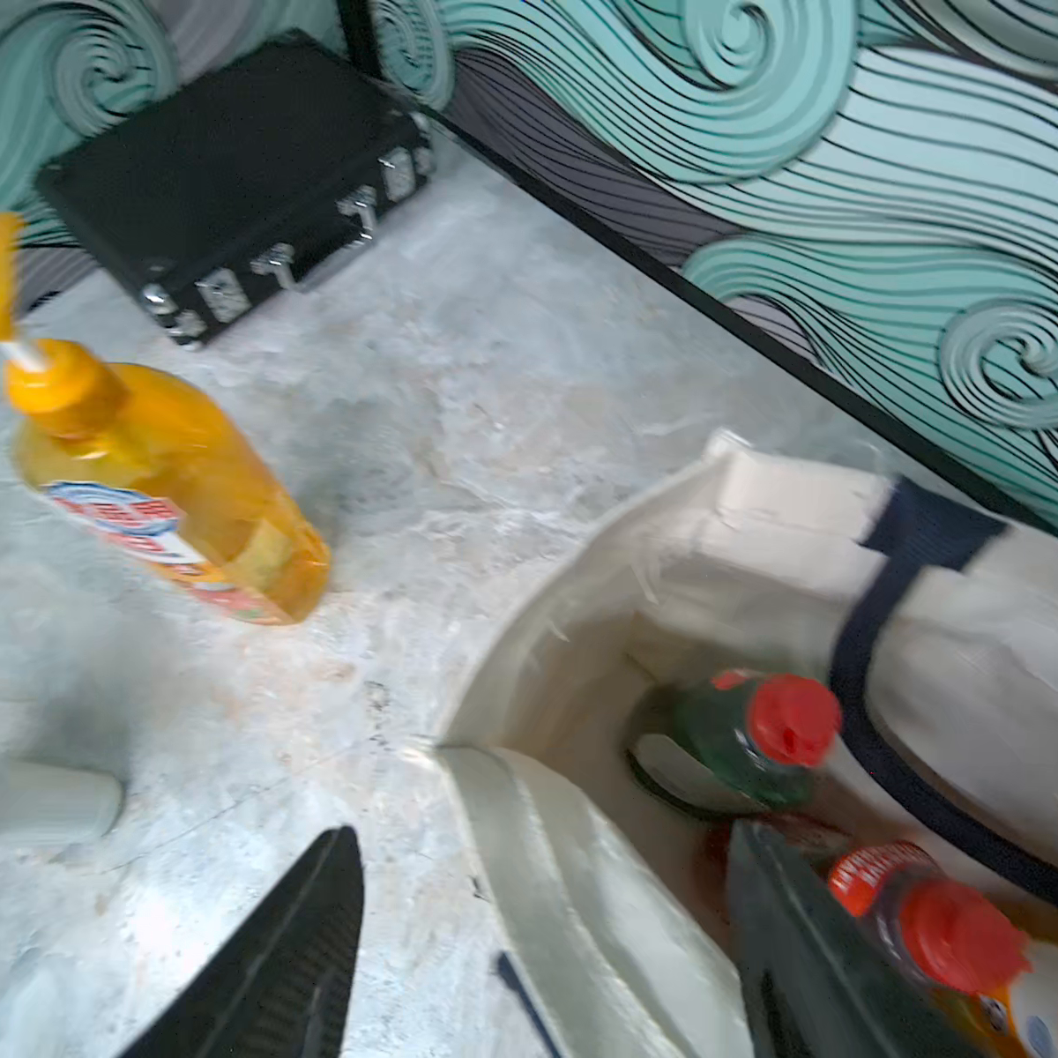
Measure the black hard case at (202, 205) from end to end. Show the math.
Real size ≈ 29.8 cm
Endpoints: (102, 266), (388, 93)
Size in the image = √((388 - 102)² + (266 - 93)²) = 334 px
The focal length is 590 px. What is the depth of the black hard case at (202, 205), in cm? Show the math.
Depth = focal length × real size / size in the image = 590 × 29.8 / 334 = 52.6 cm
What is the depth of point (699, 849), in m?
0.37
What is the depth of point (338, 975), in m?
0.09
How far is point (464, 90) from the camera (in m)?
0.63
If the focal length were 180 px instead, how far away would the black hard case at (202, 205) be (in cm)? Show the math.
Depth = focal length × real size / size in the image = 180 × 29.8 / 334 = 16.1 cm
